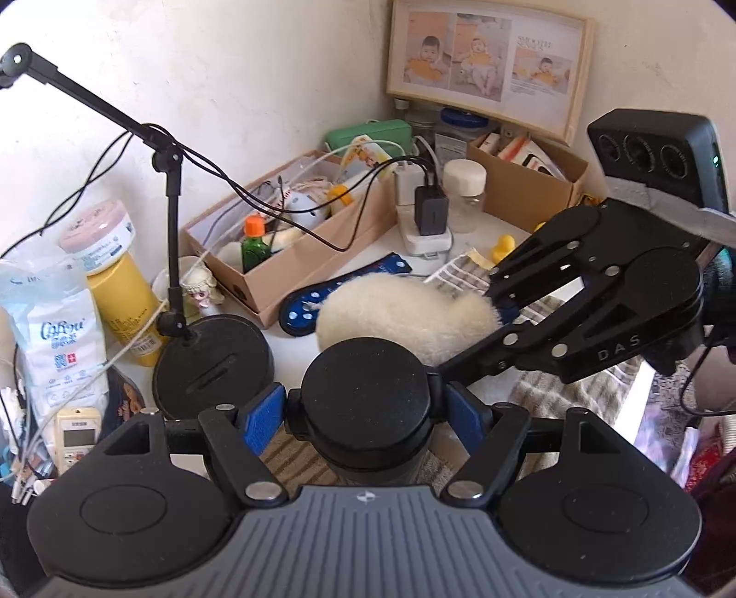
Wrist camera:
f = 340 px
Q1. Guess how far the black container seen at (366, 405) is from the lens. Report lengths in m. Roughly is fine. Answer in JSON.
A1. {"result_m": 0.12}

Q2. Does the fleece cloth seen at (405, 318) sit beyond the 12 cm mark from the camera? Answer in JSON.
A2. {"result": true}

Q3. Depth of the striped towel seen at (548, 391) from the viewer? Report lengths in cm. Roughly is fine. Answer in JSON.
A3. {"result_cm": 34}

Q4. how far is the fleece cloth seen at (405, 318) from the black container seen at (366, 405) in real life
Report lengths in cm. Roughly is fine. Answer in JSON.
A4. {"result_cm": 7}

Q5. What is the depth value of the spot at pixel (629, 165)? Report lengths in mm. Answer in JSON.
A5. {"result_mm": 130}

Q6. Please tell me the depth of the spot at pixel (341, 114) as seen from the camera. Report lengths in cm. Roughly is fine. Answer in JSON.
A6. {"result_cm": 57}

